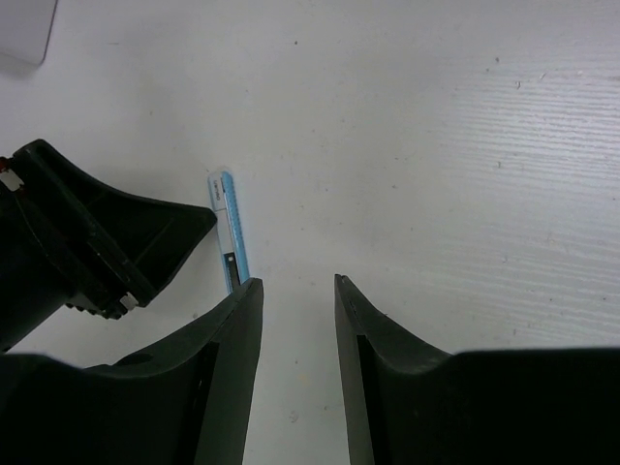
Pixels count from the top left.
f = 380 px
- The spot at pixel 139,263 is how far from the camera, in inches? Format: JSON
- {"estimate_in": 8.8}
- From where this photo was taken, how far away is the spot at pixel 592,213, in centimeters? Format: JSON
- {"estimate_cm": 19.3}
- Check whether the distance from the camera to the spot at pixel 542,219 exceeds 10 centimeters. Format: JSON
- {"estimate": true}
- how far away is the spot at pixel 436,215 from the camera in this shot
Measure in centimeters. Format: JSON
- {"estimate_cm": 22.6}
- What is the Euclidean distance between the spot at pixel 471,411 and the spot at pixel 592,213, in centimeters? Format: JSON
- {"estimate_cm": 21.0}
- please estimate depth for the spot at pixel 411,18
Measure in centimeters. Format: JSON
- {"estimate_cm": 23.0}
